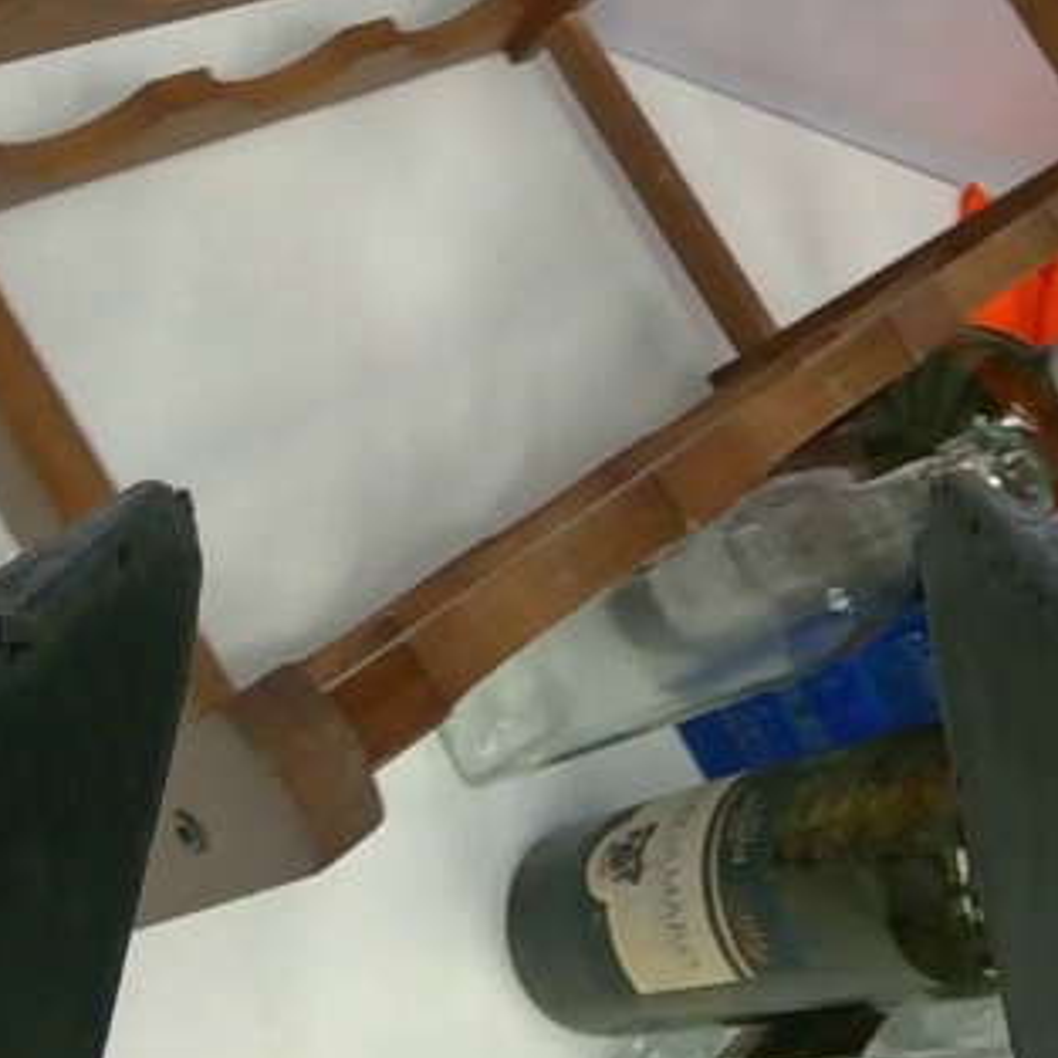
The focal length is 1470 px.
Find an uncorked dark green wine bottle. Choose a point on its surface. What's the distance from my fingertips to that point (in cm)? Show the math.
Where the fingertips would meet: at (554, 505), depth ≈ 14.9 cm
Uncorked dark green wine bottle: at (755, 894), depth ≈ 41.6 cm
Ahead = object depth - fingertip depth = 41.6 - 14.9 = 26.7 cm
Right of the fingertips ≈ 5.4 cm
Down from the fingertips ≈ 14.5 cm
Distance = √(ahead² + right² + down²) = √(26.7² + 5.4² + 14.5²) = 30.9 cm
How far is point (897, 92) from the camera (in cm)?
83.4
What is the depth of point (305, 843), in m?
0.220
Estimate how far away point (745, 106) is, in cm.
80.2
